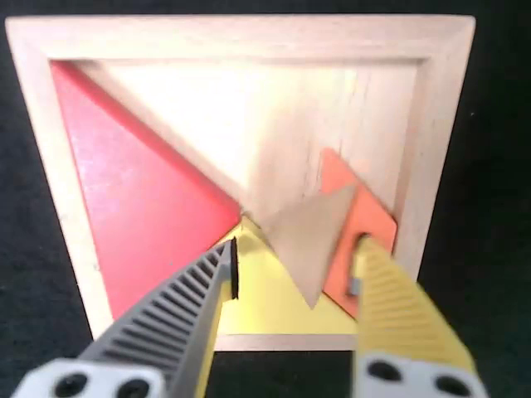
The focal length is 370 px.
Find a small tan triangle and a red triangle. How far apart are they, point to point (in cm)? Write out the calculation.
Small tan triangle: at (303, 232), depth ≈ 14.1 cm
Red triangle: at (158, 213), depth ≈ 13.7 cm
Difference across the image ≈ 5.4 cm
Depth difference = 14.1 - 13.7 = 0.4 cm
Straight-line distance = √(difference across the image² + depth difference²) = √(5.4² + 0.4²) = 5.4 cm
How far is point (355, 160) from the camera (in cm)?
13.6
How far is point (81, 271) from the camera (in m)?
0.15
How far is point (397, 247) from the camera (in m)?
0.15
